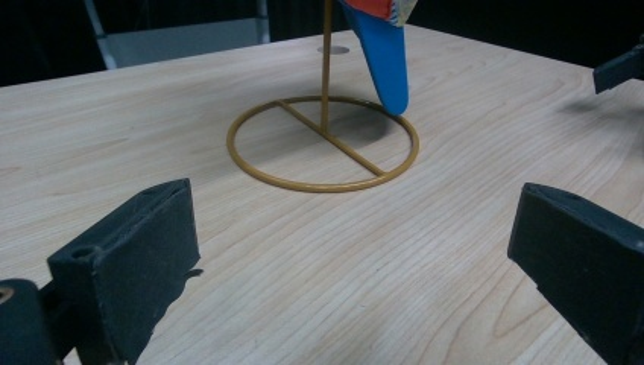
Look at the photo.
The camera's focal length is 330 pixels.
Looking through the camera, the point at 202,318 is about 14.8 centimeters away.
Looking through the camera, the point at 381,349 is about 13.8 centimeters away.
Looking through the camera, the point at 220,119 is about 30.6 centimeters away.
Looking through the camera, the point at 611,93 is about 38.3 centimeters away.
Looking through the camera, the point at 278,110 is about 32.4 centimeters away.
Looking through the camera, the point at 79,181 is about 22.7 centimeters away.
